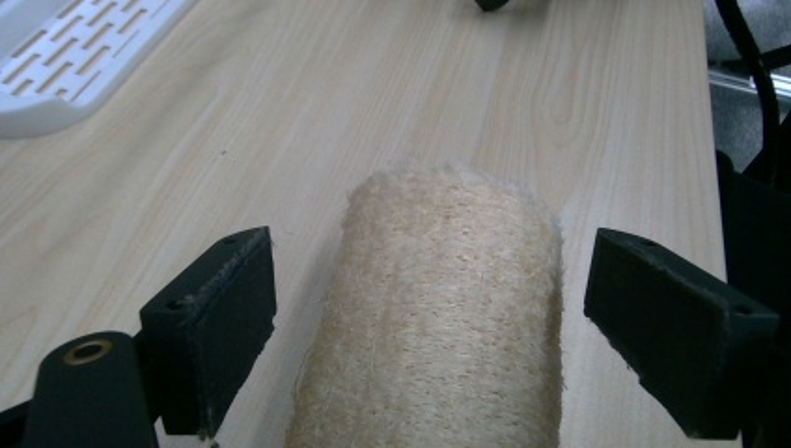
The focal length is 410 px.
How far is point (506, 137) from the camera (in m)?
0.187
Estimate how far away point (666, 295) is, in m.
0.073
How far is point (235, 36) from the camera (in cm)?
21.3
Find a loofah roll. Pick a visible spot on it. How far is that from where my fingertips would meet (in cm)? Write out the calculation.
Where the fingertips would meet: pixel (430, 251), depth ≈ 11.4 cm
Loofah roll: pixel (431, 368), depth ≈ 8.0 cm
Forward = object depth - fingertip depth = 8.0 - 11.4 = -3.4 cm
Right of the fingertips ≈ -0.2 cm
Down from the fingertips ≈ 2.1 cm
Straight-line distance = √(forward² + right² + down²) = √((-3.4)² + (-0.2)² + 2.1²) = 4.0 cm
